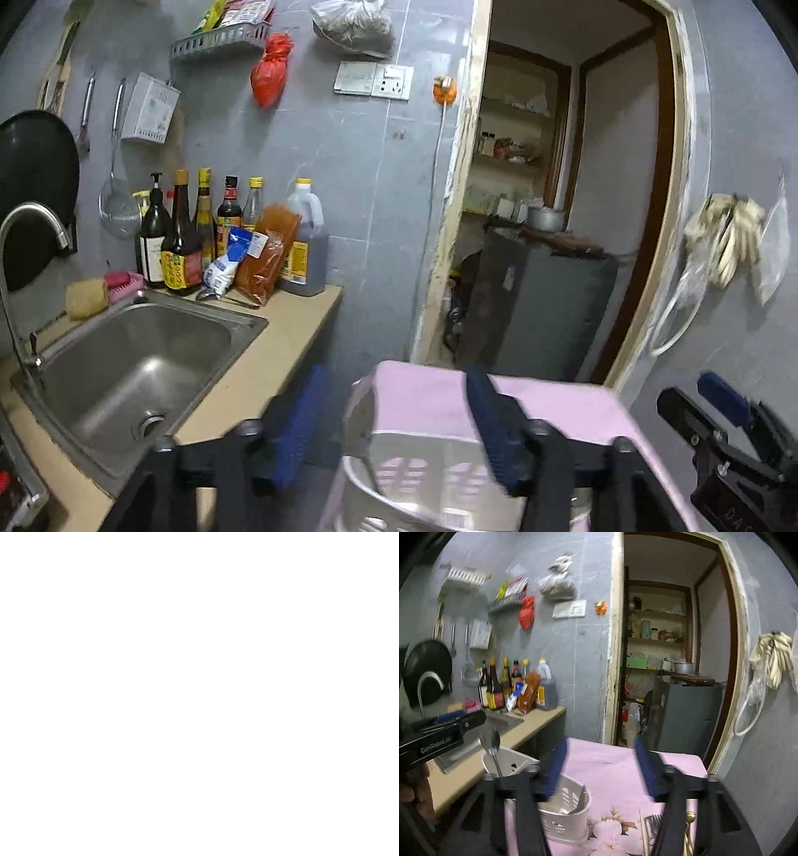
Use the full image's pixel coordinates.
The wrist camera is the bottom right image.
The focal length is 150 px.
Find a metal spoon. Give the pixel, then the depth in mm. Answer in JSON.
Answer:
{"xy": [490, 741], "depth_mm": 196}

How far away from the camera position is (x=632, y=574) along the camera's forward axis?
146.7 cm

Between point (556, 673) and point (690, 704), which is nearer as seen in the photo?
point (556, 673)

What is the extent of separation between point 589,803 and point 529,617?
2.719ft

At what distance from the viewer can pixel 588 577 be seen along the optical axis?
1.919ft

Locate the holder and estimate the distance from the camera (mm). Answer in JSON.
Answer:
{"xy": [563, 816], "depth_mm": 132}

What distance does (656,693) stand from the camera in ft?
4.414

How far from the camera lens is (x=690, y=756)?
0.416 metres

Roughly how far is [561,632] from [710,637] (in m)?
1.396

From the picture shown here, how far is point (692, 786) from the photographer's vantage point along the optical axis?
2.47 inches

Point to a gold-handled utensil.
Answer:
[689, 824]

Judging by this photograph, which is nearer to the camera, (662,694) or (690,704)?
(690,704)

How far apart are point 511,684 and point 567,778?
76.6 cm

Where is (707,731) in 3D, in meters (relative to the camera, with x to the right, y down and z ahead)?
(0.884, 0.255, 1.013)

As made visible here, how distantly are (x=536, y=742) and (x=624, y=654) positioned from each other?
1.190m

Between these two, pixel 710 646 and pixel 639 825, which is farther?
pixel 710 646

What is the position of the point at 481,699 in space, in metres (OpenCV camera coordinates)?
(-0.648, -0.008, 0.660)

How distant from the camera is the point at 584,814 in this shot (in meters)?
0.143

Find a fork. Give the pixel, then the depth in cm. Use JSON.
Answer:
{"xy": [653, 818], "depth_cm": 22.2}

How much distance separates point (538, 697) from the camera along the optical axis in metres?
0.706

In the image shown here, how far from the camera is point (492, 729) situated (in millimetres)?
204
